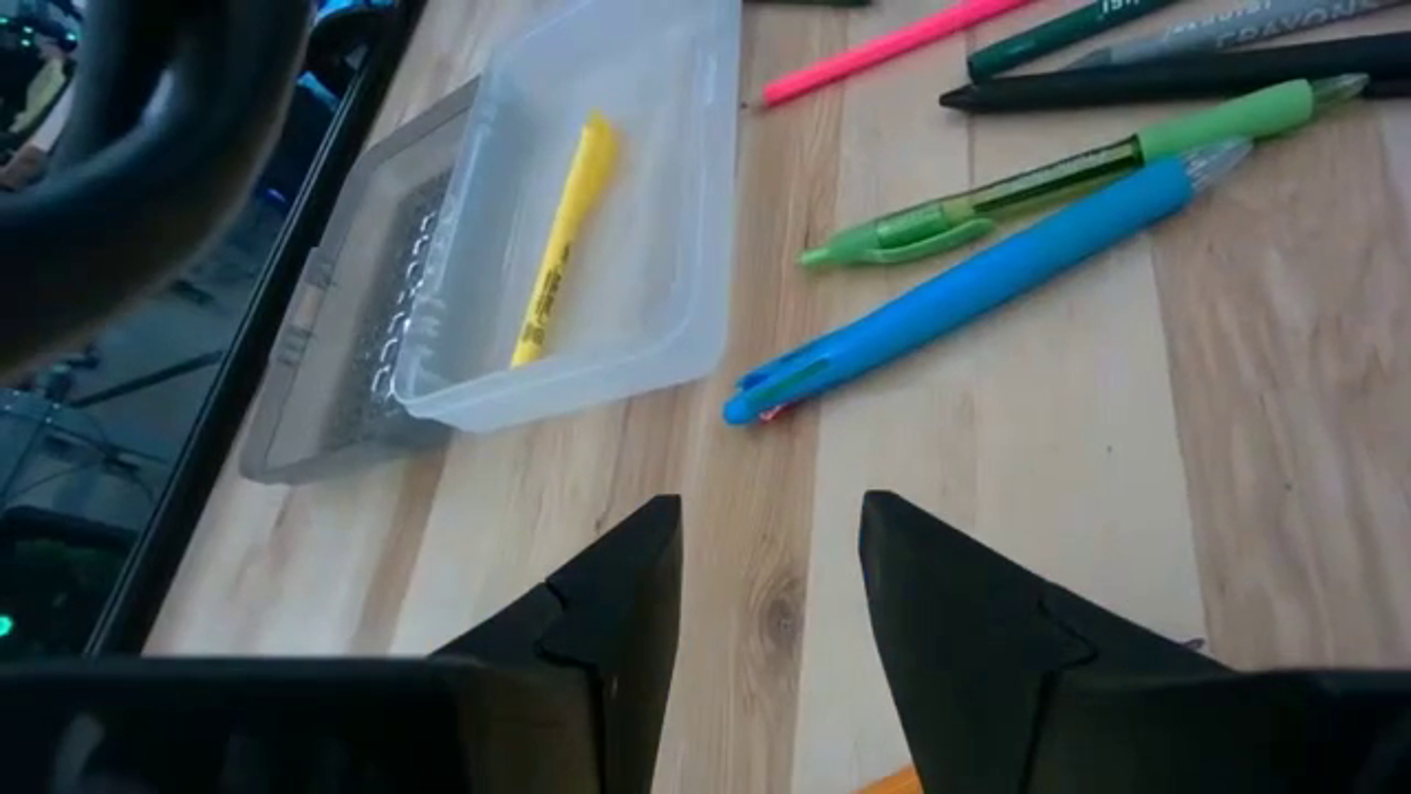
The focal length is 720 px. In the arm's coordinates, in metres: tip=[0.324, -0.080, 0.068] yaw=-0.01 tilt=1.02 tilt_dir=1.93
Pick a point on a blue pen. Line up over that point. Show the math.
Blue pen: pixel (995, 263)
Where the gripper would land: (927, 645)
Error right in the image ~ 0.038 m
Error up in the image ~ 0.088 m
Image right, in the arm's axes = (cos(yaw), sin(yaw)) = (cos(-0.01), sin(-0.01)) = (1.000, -0.010)
Image up, in the arm's axes = (-sin(yaw), cos(yaw)) = (0.010, 1.000)
Move = error right * image right + error up * image up = 0.038 * (1.000, -0.010) + 0.088 * (0.010, 1.000) = (0.039, 0.088) m
Target = tip + move = (0.324, -0.080) + (0.039, 0.088) = (0.363, 0.008) m
Distance to move = sqrt(0.039**2 + 0.088**2) = 0.096 m
Lined up before moving (within 0.02 m)? 0.096 >= 0.02, so no
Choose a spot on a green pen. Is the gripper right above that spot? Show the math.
Green pen: pixel (1059, 181)
Where the gripper would land: (927, 645)
Error right in the image ~ 0.059 m
Error up in the image ~ 0.111 m
Image right, in the arm's axes = (cos(yaw), sin(yaw)) = (cos(-0.01), sin(-0.01)) = (1.000, -0.010)
Image up, in the arm's axes = (-sin(yaw), cos(yaw)) = (0.010, 1.000)
Move = error right * image right + error up * image up = 0.059 * (1.000, -0.010) + 0.111 * (0.010, 1.000) = (0.060, 0.110) m
Target = tip + move = (0.324, -0.080) + (0.060, 0.110) = (0.384, 0.030) m
Distance to move = sqrt(0.060**2 + 0.110**2) = 0.125 m
Lined up (within 0.02 m)? 0.125 >= 0.02, so no
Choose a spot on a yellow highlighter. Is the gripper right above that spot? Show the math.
Yellow highlighter: pixel (578, 195)
Where the gripper would land: (927, 645)
Error right in the image ~ -0.113 m
Error up in the image ~ 0.202 m
Image right, in the arm's axes = (cos(yaw), sin(yaw)) = (cos(-0.01), sin(-0.01)) = (1.000, -0.010)
Image up, in the arm's axes = (-sin(yaw), cos(yaw)) = (0.010, 1.000)
Move = error right * image right + error up * image up = -0.113 * (1.000, -0.010) + 0.202 * (0.010, 1.000) = (-0.111, 0.203) m
Target = tip + move = (0.324, -0.080) + (-0.111, 0.203) = (0.213, 0.123) m
Distance to move = sqrt((-0.111)**2 + 0.203**2) = 0.231 m
Lined up (within 0.02 m)? 0.231 >= 0.02, so no
